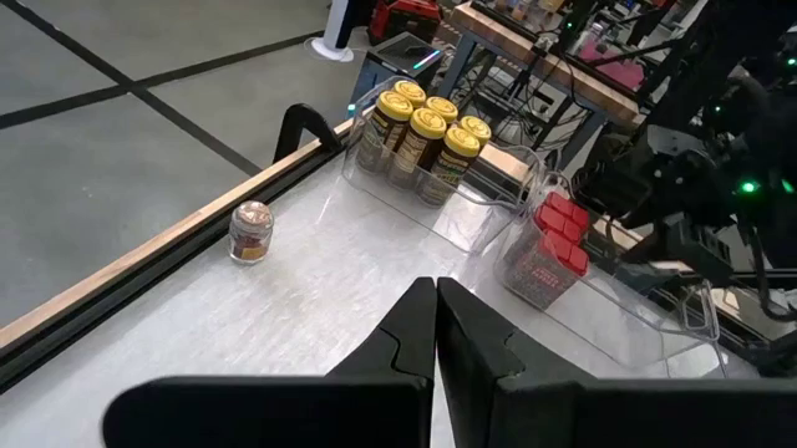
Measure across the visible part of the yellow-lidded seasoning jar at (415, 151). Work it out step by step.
True size ≈ 11.2 cm
Opposite edges: (401, 186), (433, 111)
Size in the image = √((433 − 401)² + (186 − 111)²) = 82 px
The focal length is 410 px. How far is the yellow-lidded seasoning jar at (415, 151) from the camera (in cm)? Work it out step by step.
Distance from the camera = focal length × true size ÷ size in the image = 410 × 11.2 ÷ 82 = 56.0 cm
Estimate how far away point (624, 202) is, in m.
0.566
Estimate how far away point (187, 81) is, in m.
2.020
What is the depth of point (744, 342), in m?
0.621
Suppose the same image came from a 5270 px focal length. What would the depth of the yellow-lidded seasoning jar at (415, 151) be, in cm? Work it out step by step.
Distance from the camera = focal length × true size ÷ size in the image = 5270 × 11.2 ÷ 82 = 719.8 cm
